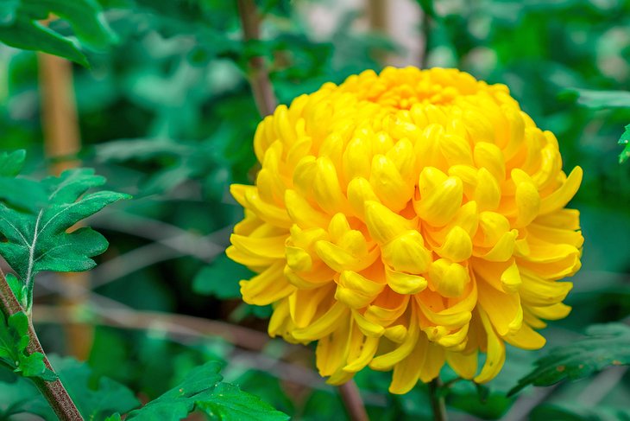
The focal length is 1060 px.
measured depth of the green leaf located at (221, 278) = 41.6 centimeters
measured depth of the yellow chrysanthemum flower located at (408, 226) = 33.2 centimeters
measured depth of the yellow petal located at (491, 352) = 33.6 centimeters
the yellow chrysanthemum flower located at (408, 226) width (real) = 10.8 centimeters
